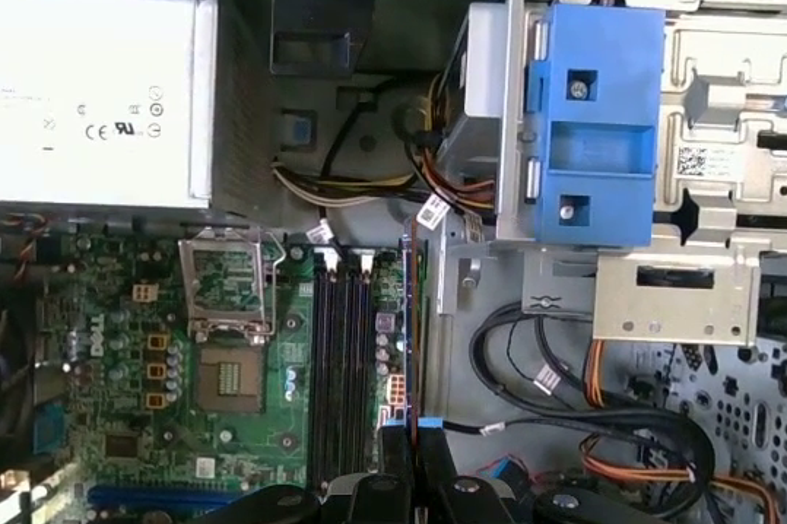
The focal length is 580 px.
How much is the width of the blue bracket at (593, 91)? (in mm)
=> 42 mm
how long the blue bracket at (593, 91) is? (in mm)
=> 82 mm
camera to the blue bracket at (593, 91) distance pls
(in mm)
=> 201 mm
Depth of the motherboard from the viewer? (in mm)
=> 360 mm
